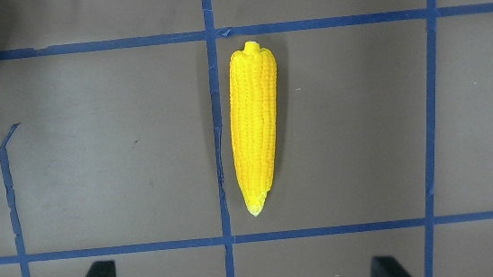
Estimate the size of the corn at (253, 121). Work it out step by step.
Actual span ≈ 18.8 cm
Edges: (253, 41), (253, 215)
Span in pixels = 215 − 41 = 174 px
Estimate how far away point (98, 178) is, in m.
0.481
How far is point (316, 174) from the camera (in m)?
0.483
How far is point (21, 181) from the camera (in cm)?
48.1
